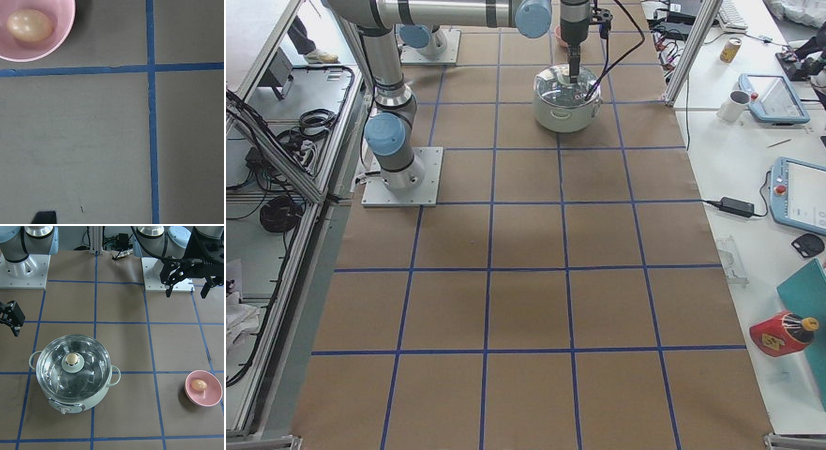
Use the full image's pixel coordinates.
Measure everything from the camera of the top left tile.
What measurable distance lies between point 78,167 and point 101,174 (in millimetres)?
34

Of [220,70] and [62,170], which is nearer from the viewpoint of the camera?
[220,70]

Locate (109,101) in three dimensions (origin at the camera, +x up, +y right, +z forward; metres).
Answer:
(0.016, -0.003, 0.529)

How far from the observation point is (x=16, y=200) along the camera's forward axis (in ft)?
1.835

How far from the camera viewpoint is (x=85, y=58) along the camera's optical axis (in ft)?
1.720

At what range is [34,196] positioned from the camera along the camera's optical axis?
21.89 inches

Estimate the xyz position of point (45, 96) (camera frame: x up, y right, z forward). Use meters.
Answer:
(0.022, -0.091, 0.536)

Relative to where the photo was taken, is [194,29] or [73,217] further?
[73,217]

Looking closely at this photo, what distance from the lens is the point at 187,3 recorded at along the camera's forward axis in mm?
501

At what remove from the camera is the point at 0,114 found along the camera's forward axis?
1.790ft

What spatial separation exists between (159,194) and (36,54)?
0.252 metres

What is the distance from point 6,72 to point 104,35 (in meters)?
0.145

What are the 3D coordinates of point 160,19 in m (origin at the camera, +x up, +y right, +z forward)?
(0.126, 0.065, 0.508)

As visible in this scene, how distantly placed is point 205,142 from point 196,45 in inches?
5.30

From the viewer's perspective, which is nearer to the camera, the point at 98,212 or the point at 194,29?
the point at 194,29

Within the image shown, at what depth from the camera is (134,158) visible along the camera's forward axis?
1.757 ft

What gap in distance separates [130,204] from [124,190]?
0.072 ft

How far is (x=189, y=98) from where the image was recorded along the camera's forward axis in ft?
1.698

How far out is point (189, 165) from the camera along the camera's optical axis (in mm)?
530

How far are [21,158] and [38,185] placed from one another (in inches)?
1.78

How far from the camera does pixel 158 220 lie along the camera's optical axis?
1.784ft
